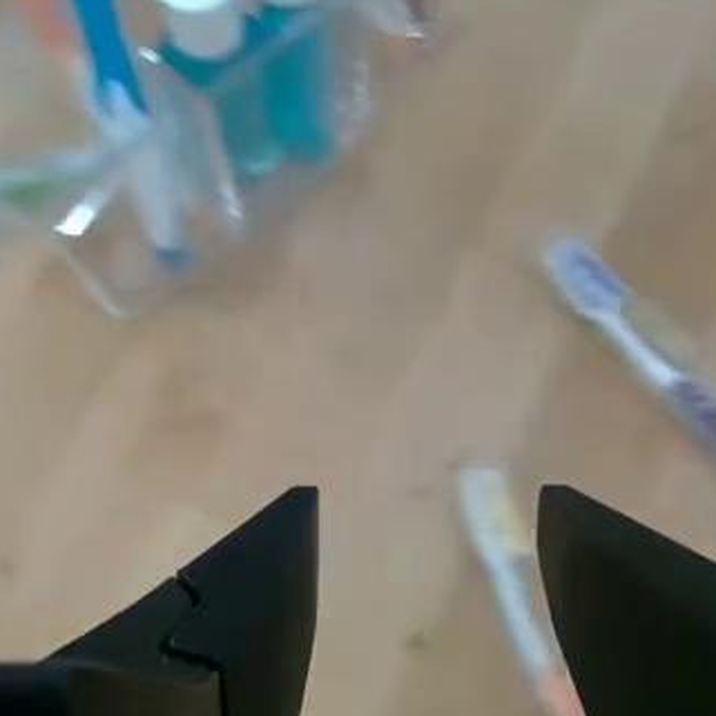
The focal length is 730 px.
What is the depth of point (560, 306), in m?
0.266
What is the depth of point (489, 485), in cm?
24.7
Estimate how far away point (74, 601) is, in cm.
23.6
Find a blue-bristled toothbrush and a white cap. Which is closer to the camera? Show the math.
Blue-bristled toothbrush: pixel (592, 288), depth: about 25.5 cm
White cap: pixel (190, 23), depth: about 19.2 cm
Comparison: 19.2 < 25.5
Closer: white cap
